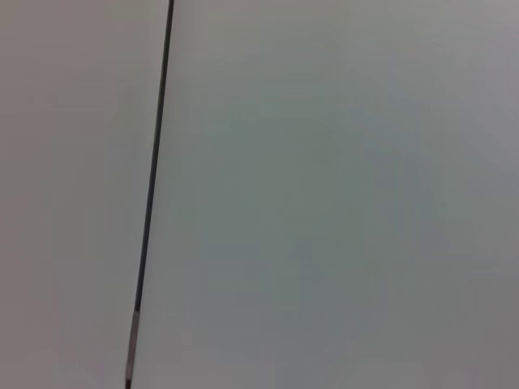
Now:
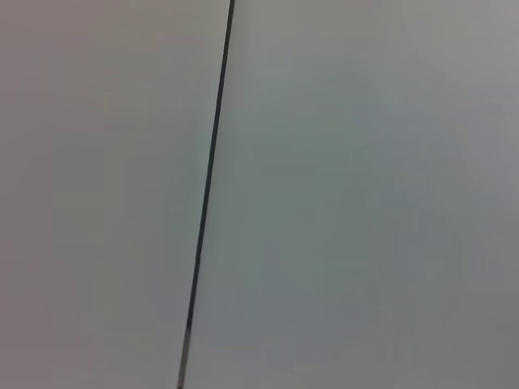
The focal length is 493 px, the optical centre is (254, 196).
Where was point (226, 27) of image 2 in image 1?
out of view
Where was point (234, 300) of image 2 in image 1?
[189, 276]
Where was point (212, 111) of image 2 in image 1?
[157, 58]
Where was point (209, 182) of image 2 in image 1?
[156, 142]
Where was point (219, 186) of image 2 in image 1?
[167, 146]
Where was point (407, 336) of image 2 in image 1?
[384, 308]
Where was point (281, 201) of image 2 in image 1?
[240, 161]
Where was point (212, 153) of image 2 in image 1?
[157, 108]
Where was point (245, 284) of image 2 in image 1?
[201, 257]
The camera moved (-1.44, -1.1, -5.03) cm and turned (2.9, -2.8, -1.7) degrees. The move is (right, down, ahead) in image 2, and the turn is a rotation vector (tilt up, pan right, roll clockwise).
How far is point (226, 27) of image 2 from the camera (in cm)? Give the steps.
Match in image 1: out of view, so can't triangulate
Estimated depth ≈ 41.1 cm
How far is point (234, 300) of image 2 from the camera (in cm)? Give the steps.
Match in image 1: (189, 276)
Lens distortion: small
Corrected for the turn = (189, 276) rotated by (-2.9, 2.8, 1.7) degrees = (210, 300)
Parallax in x = 210 - 234 = -24 px
Pixels from centre = 210 - 254 = -44 px
Depth = (focal length · move right - pixels from centre · move ahead) / parallax = (493 · (-1.44) - (-44) · (-5.03)) / (-24) = (-709.92 - 221.32) / (-24) = -931.24 / (-24) = 38.8 cm
